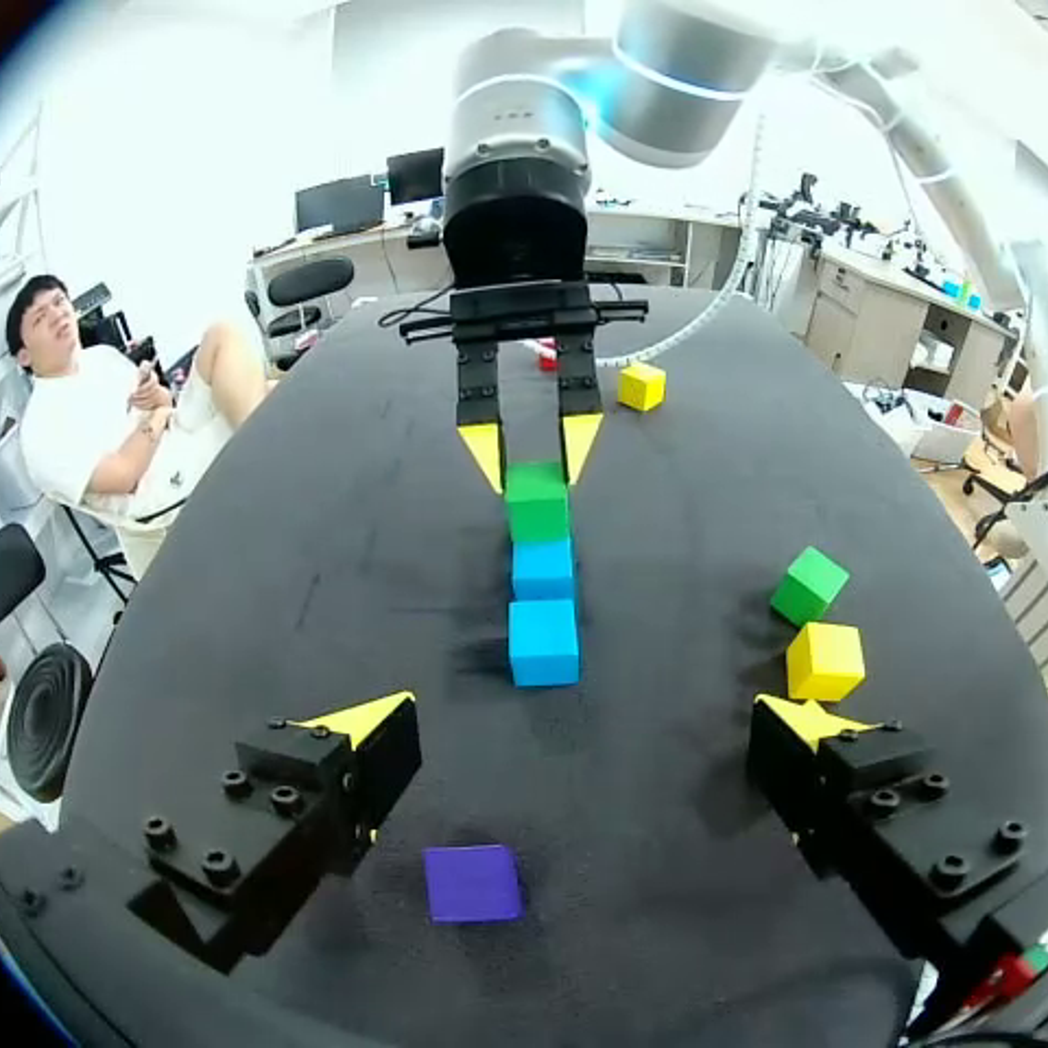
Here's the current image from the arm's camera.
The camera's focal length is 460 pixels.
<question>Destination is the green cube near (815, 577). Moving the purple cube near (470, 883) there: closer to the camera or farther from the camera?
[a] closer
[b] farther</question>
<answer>b</answer>
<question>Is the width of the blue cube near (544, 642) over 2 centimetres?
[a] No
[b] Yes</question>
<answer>b</answer>
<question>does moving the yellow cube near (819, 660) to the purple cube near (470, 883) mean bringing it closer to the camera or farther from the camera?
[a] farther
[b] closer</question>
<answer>b</answer>
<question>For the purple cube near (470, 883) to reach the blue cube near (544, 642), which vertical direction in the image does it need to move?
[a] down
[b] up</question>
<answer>b</answer>
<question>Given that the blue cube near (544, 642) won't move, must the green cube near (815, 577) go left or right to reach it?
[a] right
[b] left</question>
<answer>b</answer>
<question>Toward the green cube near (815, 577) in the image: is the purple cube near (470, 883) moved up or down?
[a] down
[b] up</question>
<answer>b</answer>
